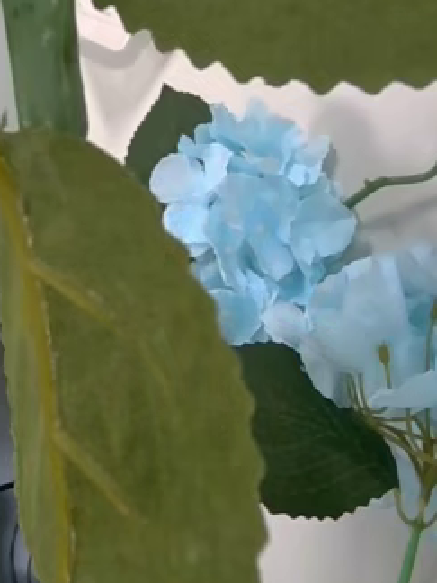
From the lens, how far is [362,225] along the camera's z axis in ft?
1.372

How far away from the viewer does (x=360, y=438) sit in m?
0.308

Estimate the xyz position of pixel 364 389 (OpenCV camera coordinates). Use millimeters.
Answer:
(58, 40, 300)

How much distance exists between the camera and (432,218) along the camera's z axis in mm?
381

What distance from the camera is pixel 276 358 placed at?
1.080 feet

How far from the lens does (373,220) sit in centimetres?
41.3

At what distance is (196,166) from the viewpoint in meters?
0.419

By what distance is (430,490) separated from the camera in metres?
0.310

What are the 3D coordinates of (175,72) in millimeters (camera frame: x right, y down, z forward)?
(-39, -198, 632)

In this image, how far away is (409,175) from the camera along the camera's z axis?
0.397 meters

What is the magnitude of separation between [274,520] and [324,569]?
4.6 cm

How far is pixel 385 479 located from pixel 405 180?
0.172m

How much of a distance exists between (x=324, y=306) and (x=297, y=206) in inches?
4.04

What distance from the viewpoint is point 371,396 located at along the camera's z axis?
29.2cm

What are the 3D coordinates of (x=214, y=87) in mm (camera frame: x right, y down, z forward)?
(-3, -166, 574)
